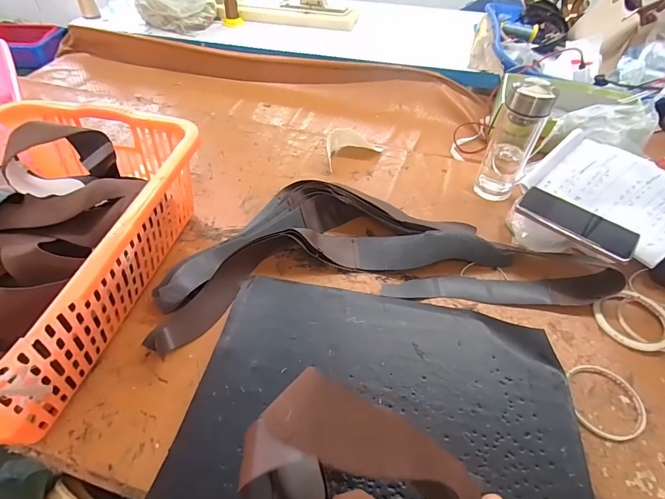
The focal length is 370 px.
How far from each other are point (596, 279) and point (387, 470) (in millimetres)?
488

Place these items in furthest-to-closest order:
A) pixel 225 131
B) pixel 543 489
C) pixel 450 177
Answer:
pixel 225 131 → pixel 450 177 → pixel 543 489

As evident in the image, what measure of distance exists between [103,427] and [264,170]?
480 mm

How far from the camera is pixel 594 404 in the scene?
1.401ft

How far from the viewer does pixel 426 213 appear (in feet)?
2.112

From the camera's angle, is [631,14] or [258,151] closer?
[258,151]

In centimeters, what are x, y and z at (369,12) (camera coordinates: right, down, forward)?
(11.9, -75.4, 116.6)

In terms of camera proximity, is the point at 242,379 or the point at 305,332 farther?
the point at 305,332

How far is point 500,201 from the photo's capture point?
0.695 meters

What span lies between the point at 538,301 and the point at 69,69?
4.202 feet

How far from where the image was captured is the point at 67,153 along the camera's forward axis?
610 mm

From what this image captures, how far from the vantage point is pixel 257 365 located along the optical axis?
43.1 centimetres

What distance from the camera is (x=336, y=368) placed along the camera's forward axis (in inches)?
16.85

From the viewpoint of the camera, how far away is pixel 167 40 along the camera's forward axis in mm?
1009

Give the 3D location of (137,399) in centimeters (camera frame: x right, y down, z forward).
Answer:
(-22.3, 17.1, 41.9)

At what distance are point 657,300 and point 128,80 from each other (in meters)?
1.251

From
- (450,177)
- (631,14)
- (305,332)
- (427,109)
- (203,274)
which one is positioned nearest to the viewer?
(305,332)

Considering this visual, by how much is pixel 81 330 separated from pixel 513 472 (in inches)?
18.08

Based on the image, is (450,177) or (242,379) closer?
(242,379)

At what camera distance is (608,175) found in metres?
0.603

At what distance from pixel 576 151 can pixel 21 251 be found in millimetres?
826

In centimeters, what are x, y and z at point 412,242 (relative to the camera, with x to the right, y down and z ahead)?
(11.8, -1.1, 54.3)

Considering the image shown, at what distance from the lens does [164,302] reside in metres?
0.476
